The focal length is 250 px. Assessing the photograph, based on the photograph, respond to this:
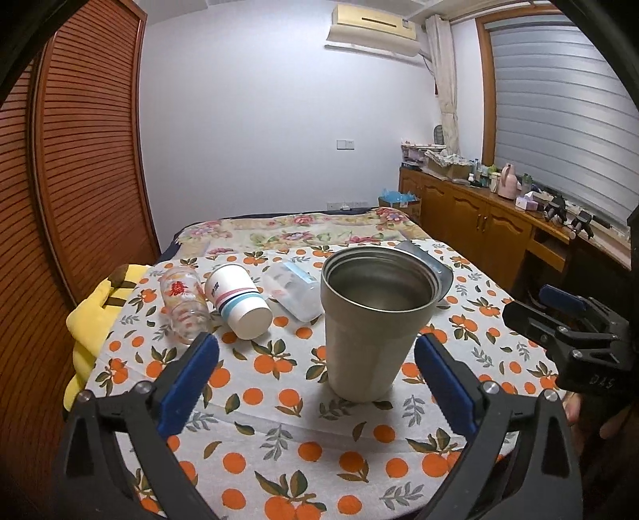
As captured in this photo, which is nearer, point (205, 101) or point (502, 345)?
point (502, 345)

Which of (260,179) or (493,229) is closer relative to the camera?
(493,229)

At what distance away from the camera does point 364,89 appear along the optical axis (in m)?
1.872

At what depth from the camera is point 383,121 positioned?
2.070 metres

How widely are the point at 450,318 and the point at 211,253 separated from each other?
99.0 cm

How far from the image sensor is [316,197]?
2354 mm

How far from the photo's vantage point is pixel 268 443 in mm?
175

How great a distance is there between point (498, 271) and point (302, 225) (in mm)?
1313

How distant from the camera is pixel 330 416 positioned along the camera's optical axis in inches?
8.01

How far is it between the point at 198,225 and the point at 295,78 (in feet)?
5.085

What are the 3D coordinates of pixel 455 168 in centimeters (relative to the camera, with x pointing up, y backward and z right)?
(77.6, -162.3, 110.4)

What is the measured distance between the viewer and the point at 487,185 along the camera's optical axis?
159.9 centimetres

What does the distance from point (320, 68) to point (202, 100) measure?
1.092 metres

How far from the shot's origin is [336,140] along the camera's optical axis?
6.890 ft

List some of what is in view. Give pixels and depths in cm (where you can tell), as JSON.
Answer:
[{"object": "white striped paper cup", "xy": [238, 300], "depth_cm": 27.3}, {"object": "yellow cloth", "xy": [94, 319]}, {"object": "beige steel-lined tumbler", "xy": [370, 319], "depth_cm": 14.7}, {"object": "louvred wardrobe", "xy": [80, 159]}, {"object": "cluttered wooden sideboard", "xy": [479, 216], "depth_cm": 141.0}, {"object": "clear plastic cup", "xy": [294, 290]}]

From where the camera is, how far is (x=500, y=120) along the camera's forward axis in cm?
136.6

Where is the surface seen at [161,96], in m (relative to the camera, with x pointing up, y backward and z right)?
(1.523, -1.476, -1.401)

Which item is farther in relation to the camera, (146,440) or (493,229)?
(493,229)
